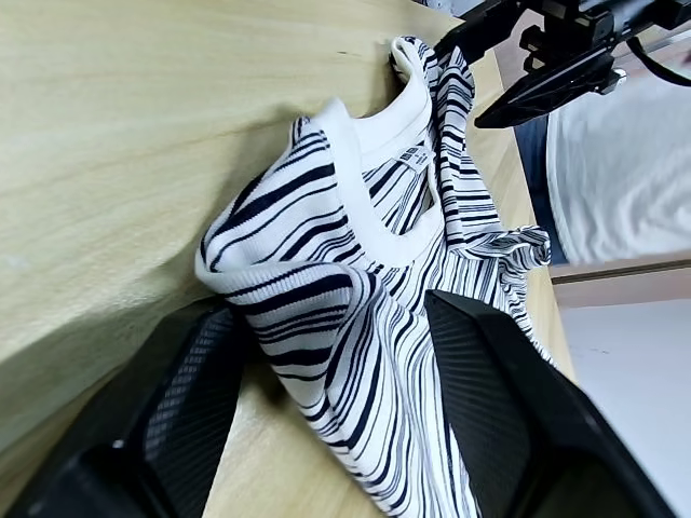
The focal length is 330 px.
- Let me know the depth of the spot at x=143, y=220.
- 70 mm
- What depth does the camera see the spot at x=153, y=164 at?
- 75 mm
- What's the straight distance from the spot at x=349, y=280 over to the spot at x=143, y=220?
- 49 mm
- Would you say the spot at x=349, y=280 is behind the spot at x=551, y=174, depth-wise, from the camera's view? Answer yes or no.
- no
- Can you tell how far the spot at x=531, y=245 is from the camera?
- 230 mm
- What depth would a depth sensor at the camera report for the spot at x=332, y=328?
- 84 mm
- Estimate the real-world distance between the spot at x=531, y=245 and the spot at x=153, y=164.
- 233 mm
